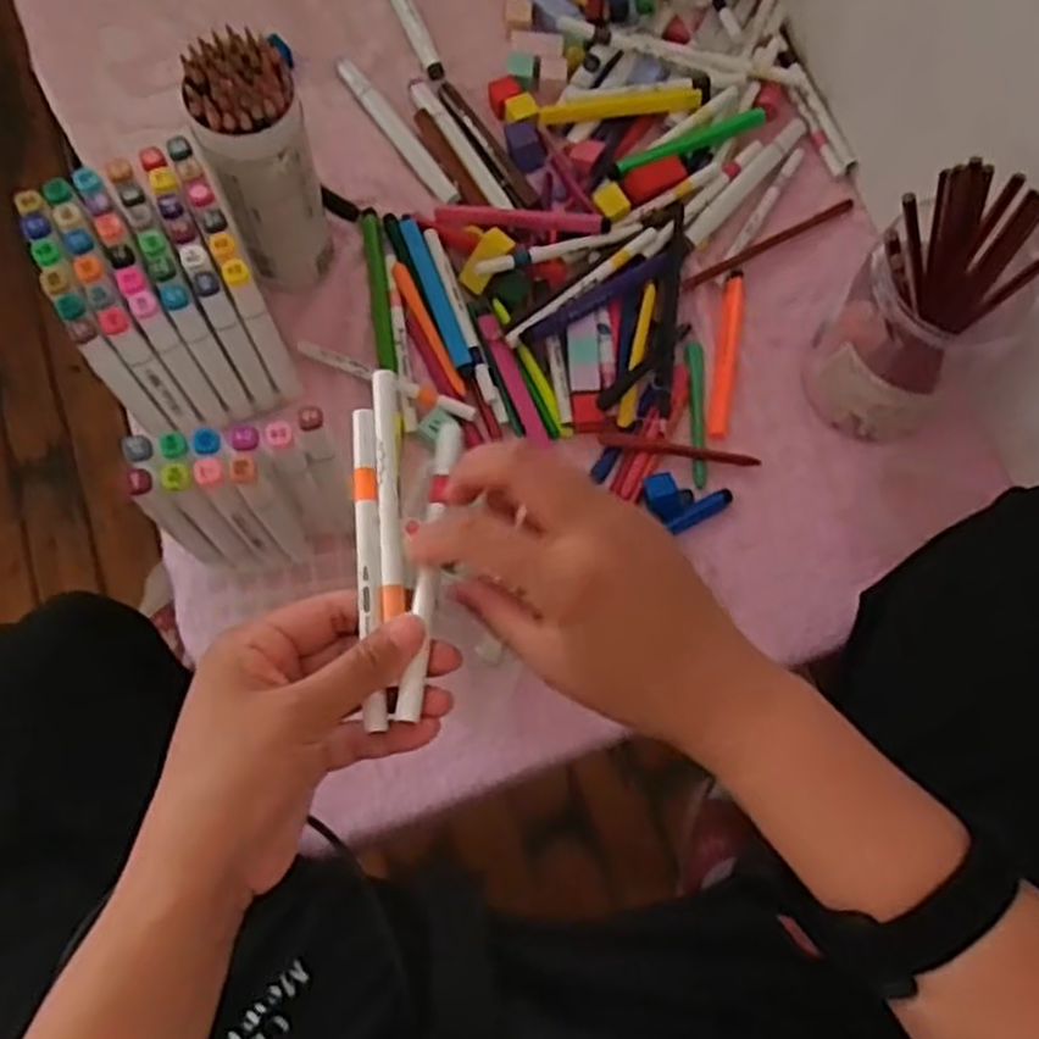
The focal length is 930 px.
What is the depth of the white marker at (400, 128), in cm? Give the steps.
Edge pixels: (340, 60), (452, 202)
True size across the line of sight ≈ 13.6 cm
Size in pixels = sqrt((452 - 340)^2 + (202 - 60)^2) = 181 px
Distance from the camera = focal length * true size / size in pixels = 930 * 13.6 / 181 = 69.9 cm
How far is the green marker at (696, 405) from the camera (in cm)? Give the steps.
Edge pixels: (693, 339), (703, 489)
True size across the line of sight ≈ 10.5 cm
Size in pixels = sqrt((703 - 693)^2 + (489 - 339)^2) = 150 px
Distance from the camera = focal length * true size / size in pixels = 930 * 10.5 / 150 = 65.1 cm
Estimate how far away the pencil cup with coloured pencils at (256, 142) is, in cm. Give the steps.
Edge pixels: (219, 30), (299, 288)
True size across the line of sight ≈ 17.4 cm
Size in pixels = sqrt((299 - 219)^2 + (288 - 30)^2) = 270 px
Distance from the camera = focal length * true size / size in pixels = 930 * 17.4 / 270 = 59.9 cm
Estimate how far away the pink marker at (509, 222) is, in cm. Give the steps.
Edge pixels: (433, 214), (604, 225)
True size across the line of sight ≈ 12.3 cm
Size in pixels = sqrt((604 - 433)^2 + (225 - 214)^2) = 171 px
Distance from the camera = focal length * true size / size in pixels = 930 * 12.3 / 171 = 66.9 cm
